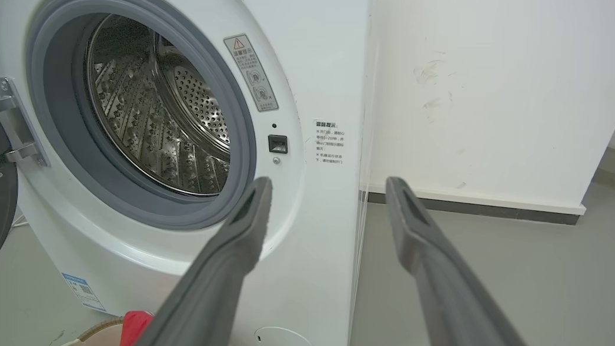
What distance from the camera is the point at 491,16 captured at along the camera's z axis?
26.44 inches

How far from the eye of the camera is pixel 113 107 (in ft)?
2.137

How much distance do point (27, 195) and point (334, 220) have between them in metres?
0.537

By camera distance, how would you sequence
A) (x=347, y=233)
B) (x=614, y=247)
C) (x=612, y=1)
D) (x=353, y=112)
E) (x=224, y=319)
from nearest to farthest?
(x=224, y=319)
(x=353, y=112)
(x=347, y=233)
(x=612, y=1)
(x=614, y=247)

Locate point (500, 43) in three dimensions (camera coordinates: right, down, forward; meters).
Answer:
(0.491, -0.333, 0.694)

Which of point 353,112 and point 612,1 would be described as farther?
point 612,1

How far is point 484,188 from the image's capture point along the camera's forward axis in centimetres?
89.1

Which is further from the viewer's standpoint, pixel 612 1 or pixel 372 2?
pixel 612 1

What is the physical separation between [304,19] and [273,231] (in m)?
0.274

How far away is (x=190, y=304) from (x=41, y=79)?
0.496m

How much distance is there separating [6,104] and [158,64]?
0.402 m

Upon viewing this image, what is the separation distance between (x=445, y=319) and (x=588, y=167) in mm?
1052

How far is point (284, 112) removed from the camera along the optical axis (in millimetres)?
323

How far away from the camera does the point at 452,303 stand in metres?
0.066

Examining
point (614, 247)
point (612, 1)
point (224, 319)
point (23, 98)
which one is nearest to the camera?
point (224, 319)

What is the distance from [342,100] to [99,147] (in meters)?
0.459

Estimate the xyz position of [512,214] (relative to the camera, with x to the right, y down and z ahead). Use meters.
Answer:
(0.672, 0.135, 0.899)

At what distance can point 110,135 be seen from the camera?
0.537 metres

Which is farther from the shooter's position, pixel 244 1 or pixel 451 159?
pixel 451 159

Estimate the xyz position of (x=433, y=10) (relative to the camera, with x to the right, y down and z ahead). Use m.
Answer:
(0.319, -0.414, 0.705)

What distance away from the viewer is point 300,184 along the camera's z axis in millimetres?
349

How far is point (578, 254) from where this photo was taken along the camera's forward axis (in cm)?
75.5

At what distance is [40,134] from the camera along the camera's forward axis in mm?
450
